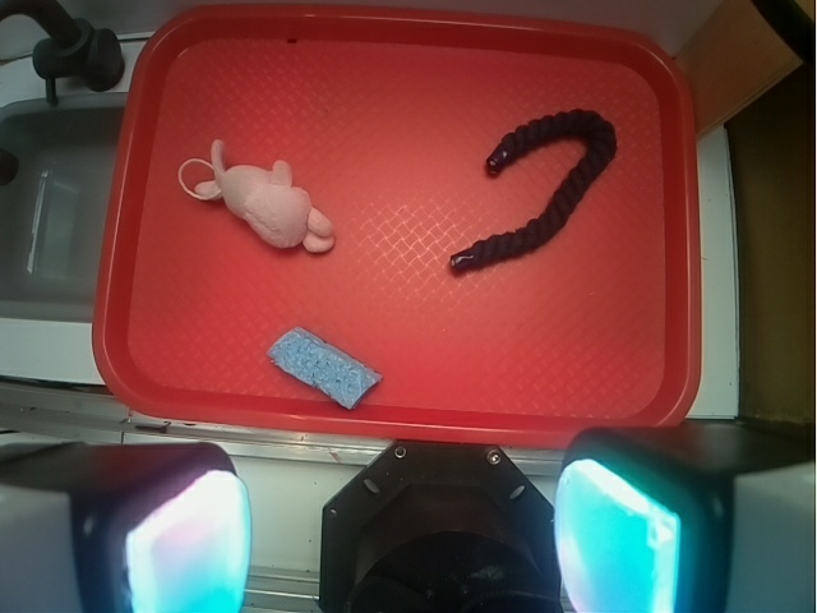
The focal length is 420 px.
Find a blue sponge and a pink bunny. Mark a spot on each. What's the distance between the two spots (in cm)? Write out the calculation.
Blue sponge: pixel (322, 365), depth ≈ 27.6 cm
Pink bunny: pixel (271, 206), depth ≈ 26.7 cm
Gap across the image ≈ 10.7 cm
Depth gap = 27.6 − 26.7 = 0.9 cm
Distance = √(gap across the image² + depth gap²) = √(10.7² + 0.9²) = 10.7 cm
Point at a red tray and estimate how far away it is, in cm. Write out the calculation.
Location: (384, 31)
Opposite edges: (110, 205), (697, 244)
Size in the image = √((697 − 110)² + (244 − 205)²) = 588 px
Real size ≈ 41.9 cm
Depth = focal length × real size / size in the image = 420 × 41.9 / 588 = 29.9 cm
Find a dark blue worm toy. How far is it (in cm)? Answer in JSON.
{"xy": [572, 192], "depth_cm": 29.3}
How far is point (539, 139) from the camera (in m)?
0.298
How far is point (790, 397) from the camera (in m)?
0.252
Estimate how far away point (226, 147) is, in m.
0.310
